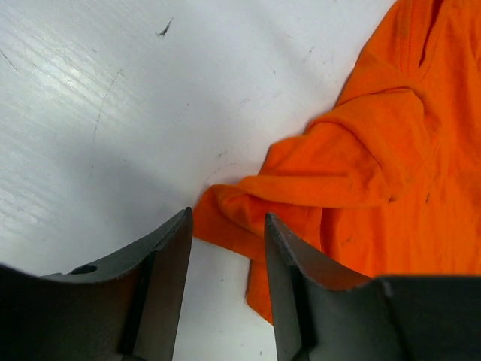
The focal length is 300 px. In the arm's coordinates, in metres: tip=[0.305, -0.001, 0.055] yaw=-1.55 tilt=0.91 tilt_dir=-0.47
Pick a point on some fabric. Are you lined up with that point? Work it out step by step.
Fabric: pixel (378, 184)
Where the gripper would land if lowered straight down: (195, 203)
Error right in the image ≈ 0.122 m
Error up in the image ≈ 0.011 m
Image right, in the arm's axes = (cos(yaw), sin(yaw)) = (cos(-1.55), sin(-1.55)) = (0.021, -1.000)
Image up, in the arm's axes = (-sin(yaw), cos(yaw)) = (1.000, 0.021)
Move = error right · image right + error up · image up = 0.122 · (0.021, -1.000) + 0.011 · (1.000, 0.021) = (0.014, -0.122) m
New position = tip + move = (0.305, -0.001) + (0.014, -0.122) = (0.319, -0.123) m
Length of the move = √(0.014² + (-0.122)²) = 0.123 m
Lined up (within 0.02 m)? 0.123 ≥ 0.02, so no
